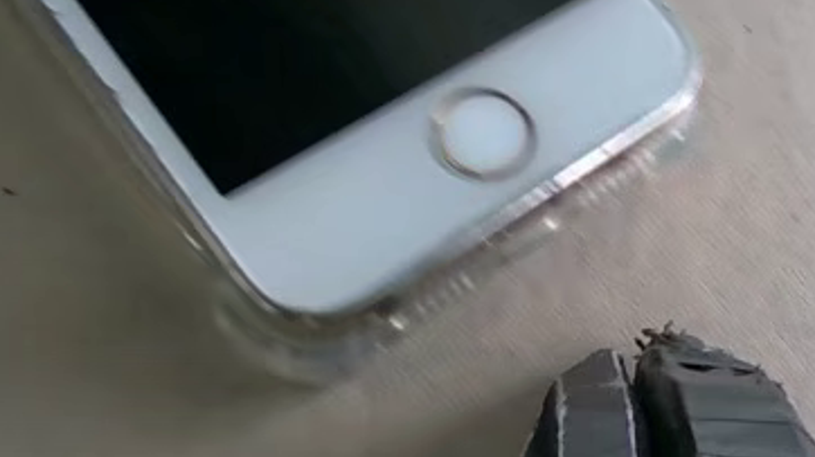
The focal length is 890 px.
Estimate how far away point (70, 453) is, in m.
0.086
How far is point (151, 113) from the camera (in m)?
0.084
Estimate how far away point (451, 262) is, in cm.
9.2
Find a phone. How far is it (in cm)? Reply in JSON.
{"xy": [325, 118], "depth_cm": 9.2}
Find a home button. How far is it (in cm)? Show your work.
Position in the image: (480, 124)
Endpoints: (433, 136), (534, 136)
Apparent size = 534 - 433 = 101 px
Actual size ~ 1.1 cm
Depth = focal length * actual size / apparent size = 890 * 1.1 / 101 = 9.7 cm
